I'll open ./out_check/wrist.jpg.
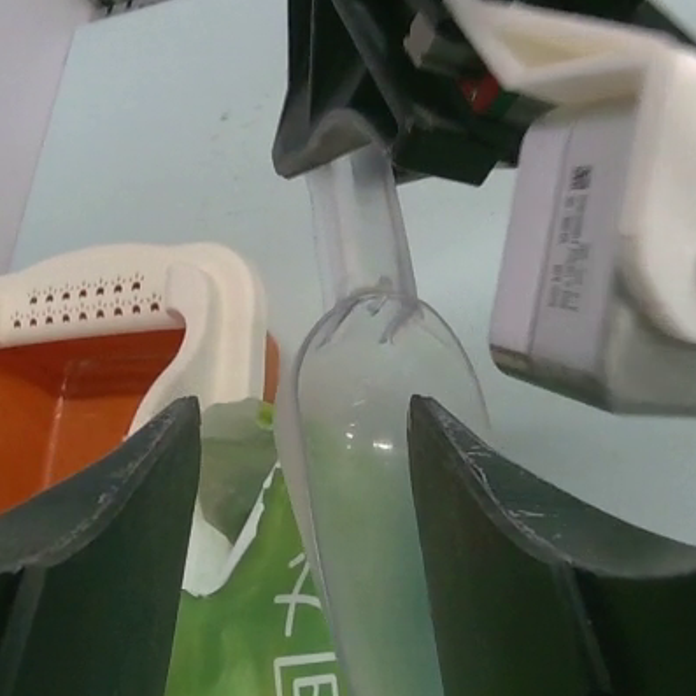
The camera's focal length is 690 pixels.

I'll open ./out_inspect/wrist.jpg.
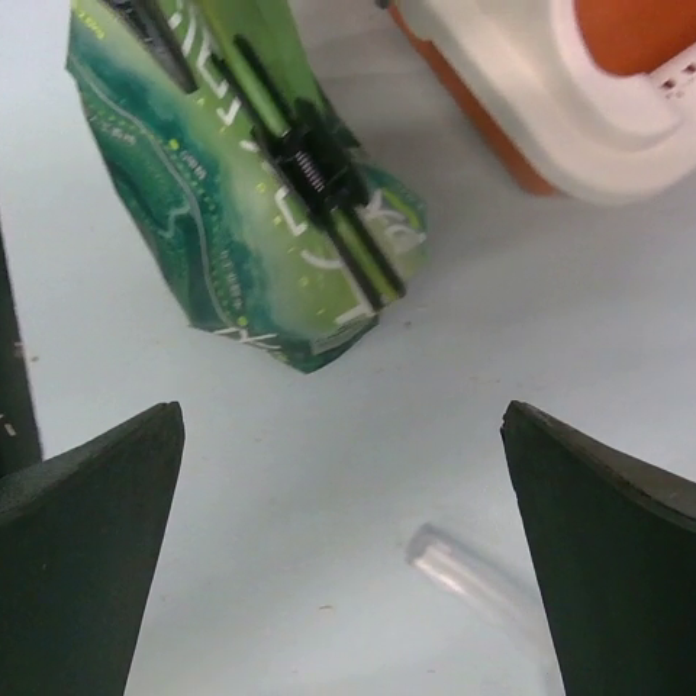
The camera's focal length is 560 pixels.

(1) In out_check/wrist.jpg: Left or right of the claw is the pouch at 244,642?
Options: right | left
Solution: left
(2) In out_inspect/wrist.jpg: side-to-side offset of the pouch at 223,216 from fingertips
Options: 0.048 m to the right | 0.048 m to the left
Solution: 0.048 m to the left
